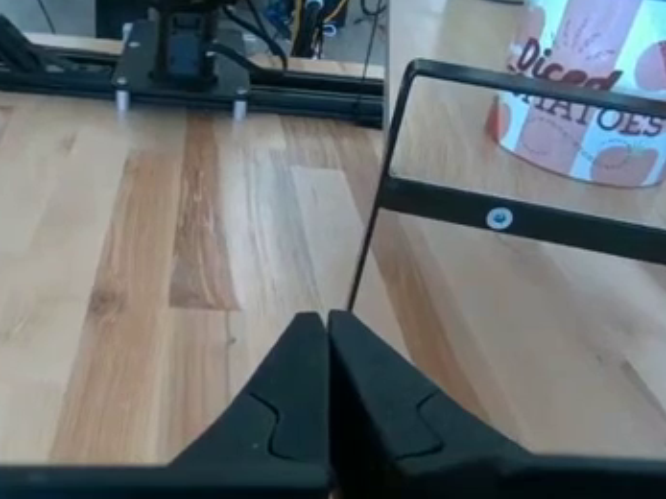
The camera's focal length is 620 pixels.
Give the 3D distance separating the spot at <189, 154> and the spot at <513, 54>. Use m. About 0.329 m
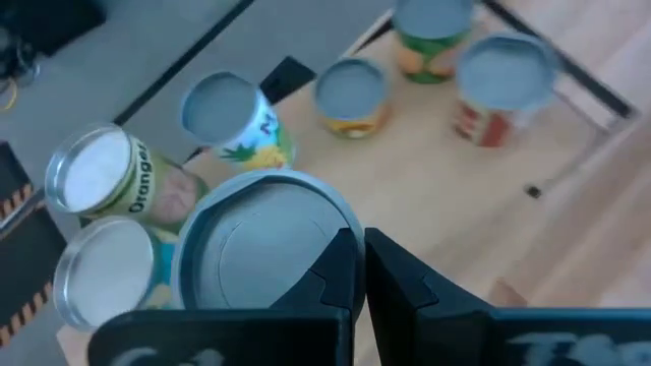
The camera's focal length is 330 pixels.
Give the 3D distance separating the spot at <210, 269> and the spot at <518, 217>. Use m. About 0.381 m
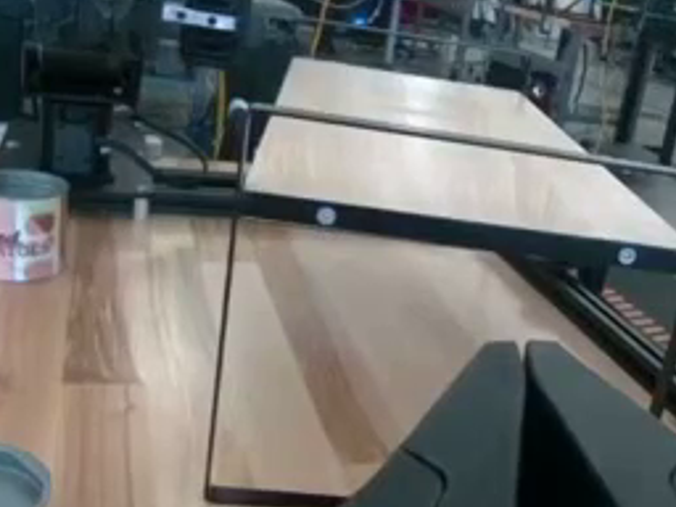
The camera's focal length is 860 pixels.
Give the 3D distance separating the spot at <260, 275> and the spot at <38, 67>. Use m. About 0.237 m
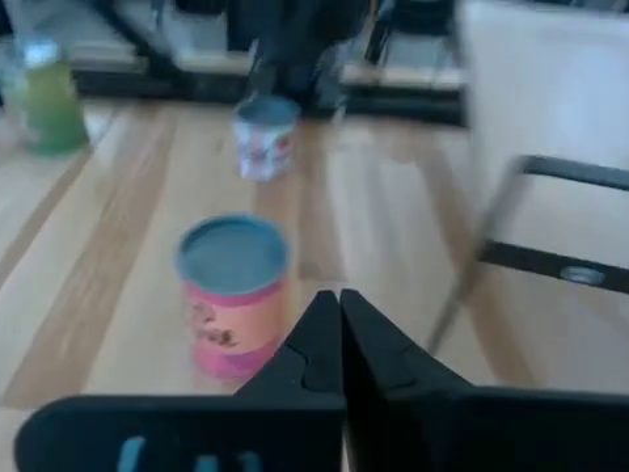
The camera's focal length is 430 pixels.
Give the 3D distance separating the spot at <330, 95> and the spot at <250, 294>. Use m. About 0.386 m
